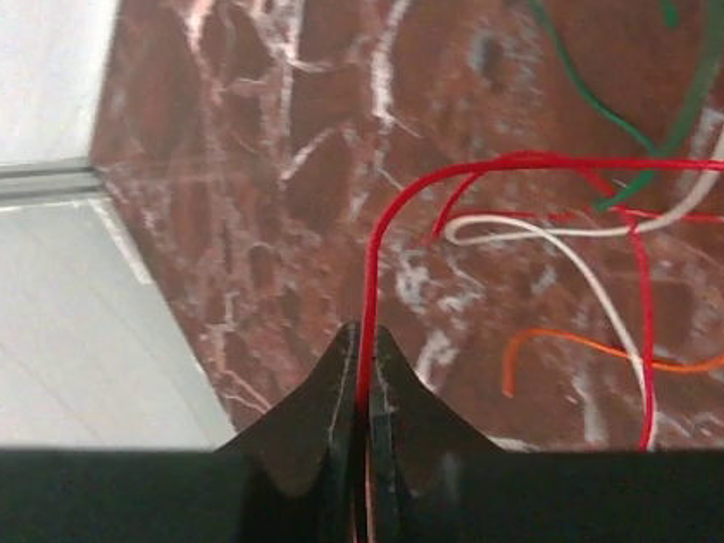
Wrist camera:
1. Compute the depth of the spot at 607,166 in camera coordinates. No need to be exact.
248 millimeters
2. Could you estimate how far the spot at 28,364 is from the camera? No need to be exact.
542 millimeters
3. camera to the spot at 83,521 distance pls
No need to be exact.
33 millimeters
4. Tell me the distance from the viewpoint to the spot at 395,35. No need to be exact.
319 millimeters
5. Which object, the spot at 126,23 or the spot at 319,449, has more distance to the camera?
the spot at 126,23
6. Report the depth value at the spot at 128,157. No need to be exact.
573 millimeters
